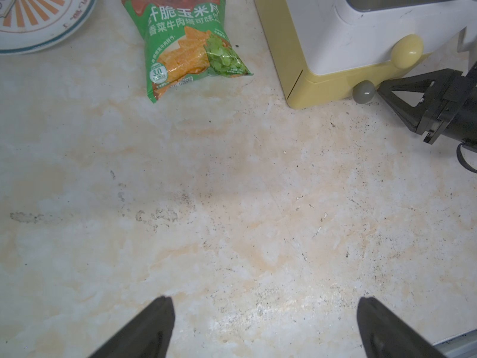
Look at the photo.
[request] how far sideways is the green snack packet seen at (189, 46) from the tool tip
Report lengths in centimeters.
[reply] left: 7.7 centimeters
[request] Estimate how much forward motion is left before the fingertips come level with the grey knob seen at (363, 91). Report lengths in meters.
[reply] 0.235 meters
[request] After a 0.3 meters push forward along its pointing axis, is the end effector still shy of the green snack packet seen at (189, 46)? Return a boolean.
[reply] false
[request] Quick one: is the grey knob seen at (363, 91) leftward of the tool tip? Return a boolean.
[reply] false
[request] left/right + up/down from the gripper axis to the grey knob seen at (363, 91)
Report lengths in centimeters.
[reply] right: 14.2 centimeters and up: 7.7 centimeters
